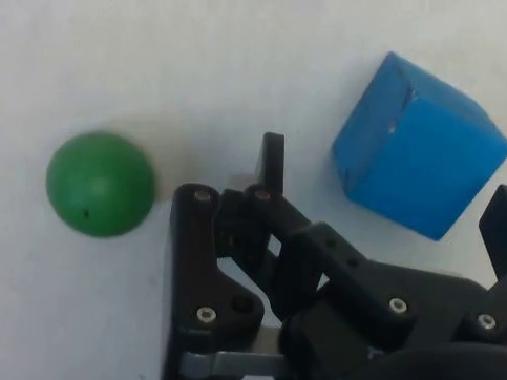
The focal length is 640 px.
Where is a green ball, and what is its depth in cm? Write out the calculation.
Pixel: (102, 184)
Endpoints: (76, 136), (125, 232)
Size in the image = √((125 - 76)² + (232 - 136)²) = 108 px
Actual size ≈ 4.3 cm
Distance = focal length · actual size / size in the image = 640 · 4.3 / 108 = 25.5 cm
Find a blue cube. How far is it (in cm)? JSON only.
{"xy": [421, 157], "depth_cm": 24.0}
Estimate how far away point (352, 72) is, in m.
0.277
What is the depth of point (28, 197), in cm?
29.6
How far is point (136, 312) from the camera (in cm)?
34.1
